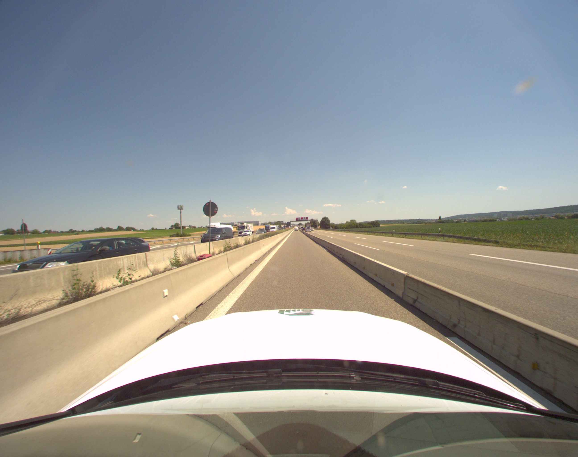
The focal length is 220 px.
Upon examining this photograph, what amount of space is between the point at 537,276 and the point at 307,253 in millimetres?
9245

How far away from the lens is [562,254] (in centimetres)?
1096

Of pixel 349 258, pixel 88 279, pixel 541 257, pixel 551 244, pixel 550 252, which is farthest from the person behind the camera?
pixel 551 244

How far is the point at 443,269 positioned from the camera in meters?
7.49

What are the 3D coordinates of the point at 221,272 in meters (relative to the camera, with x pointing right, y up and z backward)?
(-1.97, -1.25, -6.01)

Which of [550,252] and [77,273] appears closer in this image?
[77,273]

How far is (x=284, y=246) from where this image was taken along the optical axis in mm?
17692

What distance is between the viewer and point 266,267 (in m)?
8.44

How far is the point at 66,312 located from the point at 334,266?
755cm

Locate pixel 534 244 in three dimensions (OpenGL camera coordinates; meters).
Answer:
(15.50, -1.07, -13.88)

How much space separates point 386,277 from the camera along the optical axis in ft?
17.9

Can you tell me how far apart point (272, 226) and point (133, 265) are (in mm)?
67045

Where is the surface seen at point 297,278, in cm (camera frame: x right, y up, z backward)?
(13, -151, -642)

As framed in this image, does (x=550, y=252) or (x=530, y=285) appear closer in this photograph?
(x=530, y=285)

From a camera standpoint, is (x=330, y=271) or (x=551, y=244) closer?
(x=330, y=271)

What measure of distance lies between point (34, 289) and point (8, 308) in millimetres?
639

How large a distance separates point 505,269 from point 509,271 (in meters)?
0.24

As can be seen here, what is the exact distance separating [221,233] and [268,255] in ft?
34.6

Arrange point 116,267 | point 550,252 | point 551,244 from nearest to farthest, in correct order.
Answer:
point 116,267 → point 550,252 → point 551,244

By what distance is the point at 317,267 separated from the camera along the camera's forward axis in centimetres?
844

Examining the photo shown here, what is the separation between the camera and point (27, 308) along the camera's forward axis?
3.85 meters

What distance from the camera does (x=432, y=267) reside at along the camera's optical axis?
7.99 metres

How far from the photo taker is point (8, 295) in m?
3.75
